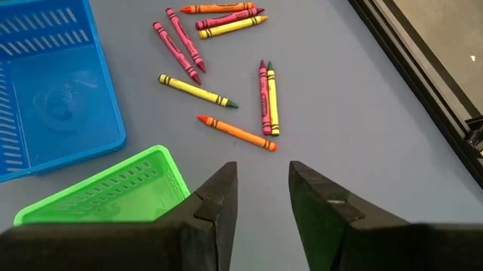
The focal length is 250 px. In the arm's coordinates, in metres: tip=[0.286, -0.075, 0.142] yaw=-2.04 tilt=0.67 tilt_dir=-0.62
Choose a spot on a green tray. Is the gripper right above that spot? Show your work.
Green tray: pixel (106, 188)
Spot straight below the gripper: (233, 196)
Gap right in the picture: about -0.110 m
Gap up in the picture: about 0.003 m
Picture right, in the arm's axes = (cos(yaw), sin(yaw)) = (cos(-2.04), sin(-2.04)) = (-0.452, -0.892)
Picture up, in the arm's axes = (-sin(yaw), cos(yaw)) = (0.892, -0.452)
Move = gap right * picture right + gap up * picture up = -0.110 * (-0.452, -0.892) + 0.003 * (0.892, -0.452) = (0.052, 0.097) m
Target = tip + move = (0.286, -0.075) + (0.052, 0.097) = (0.338, 0.022) m
Distance to move = sqrt(0.052^2 + 0.097^2) = 0.110 m
Lined up (within 0.02 m)? 0.110 >= 0.02, so no
